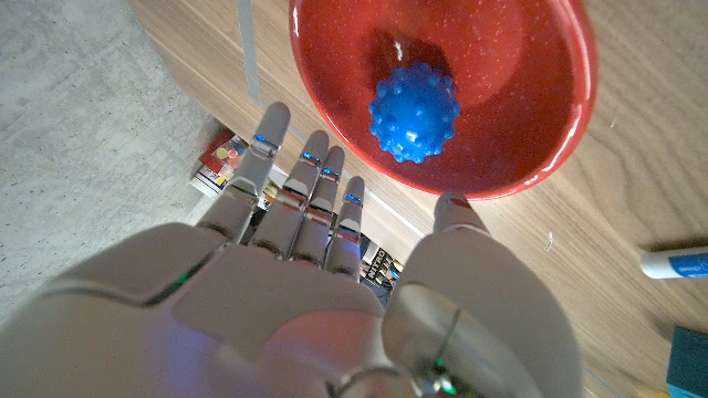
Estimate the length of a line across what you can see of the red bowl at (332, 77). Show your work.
True span ≈ 15.9 cm
Opposite edges: (312, 99), (594, 99)
Span in the image = 594 − 312 = 282 px
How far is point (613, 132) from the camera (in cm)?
14.4
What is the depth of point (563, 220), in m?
0.22
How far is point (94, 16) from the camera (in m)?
0.35
